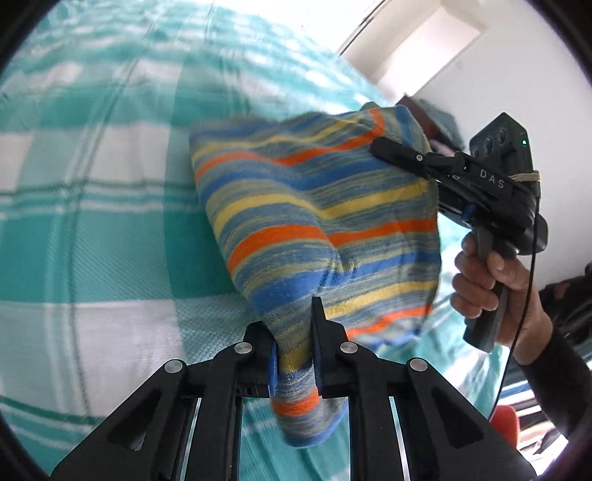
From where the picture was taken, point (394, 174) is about 16.1 cm away.
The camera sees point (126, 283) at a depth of 11.6 cm.
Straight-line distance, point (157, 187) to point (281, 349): 15.1 cm.
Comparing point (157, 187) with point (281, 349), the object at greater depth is point (157, 187).
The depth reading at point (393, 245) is 16.0 cm.
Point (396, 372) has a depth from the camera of 6.8 cm.
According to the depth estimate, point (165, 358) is 11.0 cm from the camera.
